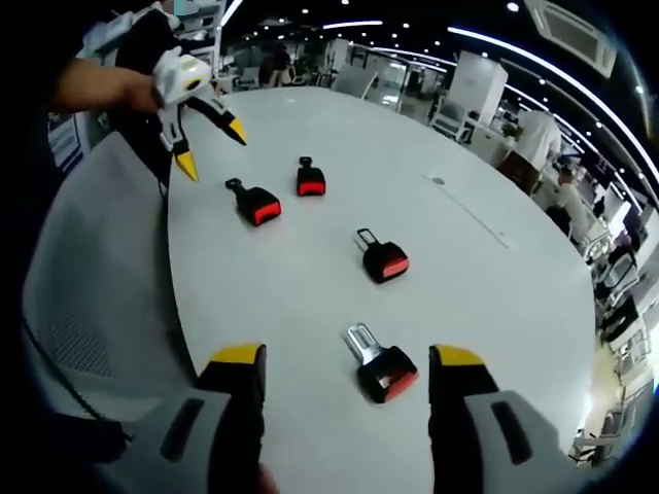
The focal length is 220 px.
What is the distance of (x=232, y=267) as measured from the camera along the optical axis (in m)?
0.256

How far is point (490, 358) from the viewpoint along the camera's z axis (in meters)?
0.216

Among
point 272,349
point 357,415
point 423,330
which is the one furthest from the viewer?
point 423,330

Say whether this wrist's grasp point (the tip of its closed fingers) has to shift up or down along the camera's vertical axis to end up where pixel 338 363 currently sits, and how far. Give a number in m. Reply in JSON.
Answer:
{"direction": "down", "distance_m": 0.053}

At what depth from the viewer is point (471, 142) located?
2.411 metres

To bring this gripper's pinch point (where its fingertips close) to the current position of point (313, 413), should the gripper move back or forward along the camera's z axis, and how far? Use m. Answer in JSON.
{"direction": "forward", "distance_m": 0.039}

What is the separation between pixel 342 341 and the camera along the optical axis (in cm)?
21.9

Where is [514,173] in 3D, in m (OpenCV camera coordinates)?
(2.076, -0.916, 1.799)

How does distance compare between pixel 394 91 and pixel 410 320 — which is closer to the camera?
pixel 410 320

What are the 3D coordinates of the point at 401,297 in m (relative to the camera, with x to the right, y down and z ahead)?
(0.081, 0.059, 0.265)

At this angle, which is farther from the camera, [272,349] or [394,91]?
[394,91]

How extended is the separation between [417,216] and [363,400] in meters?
0.321

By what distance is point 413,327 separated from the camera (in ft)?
0.783

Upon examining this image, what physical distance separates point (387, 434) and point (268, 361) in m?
0.144

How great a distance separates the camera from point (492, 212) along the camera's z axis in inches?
18.51

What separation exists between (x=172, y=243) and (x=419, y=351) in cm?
37.0

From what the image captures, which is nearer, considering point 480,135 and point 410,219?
point 410,219

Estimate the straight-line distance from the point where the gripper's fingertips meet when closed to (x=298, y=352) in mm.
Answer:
98

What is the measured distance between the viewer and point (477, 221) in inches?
16.47

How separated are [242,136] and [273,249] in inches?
6.83

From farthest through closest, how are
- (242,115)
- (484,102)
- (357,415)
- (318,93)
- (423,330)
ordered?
1. (484,102)
2. (318,93)
3. (242,115)
4. (423,330)
5. (357,415)

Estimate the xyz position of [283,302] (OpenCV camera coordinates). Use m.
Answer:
(-0.061, 0.058, 0.238)

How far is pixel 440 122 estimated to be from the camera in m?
2.417

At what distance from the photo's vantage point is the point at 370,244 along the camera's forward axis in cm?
29.8

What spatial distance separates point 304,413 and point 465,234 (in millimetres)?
405

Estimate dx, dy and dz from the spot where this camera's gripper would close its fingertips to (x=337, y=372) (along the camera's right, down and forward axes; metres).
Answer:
(-0.004, 0.060, 0.070)

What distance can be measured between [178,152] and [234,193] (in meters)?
0.137
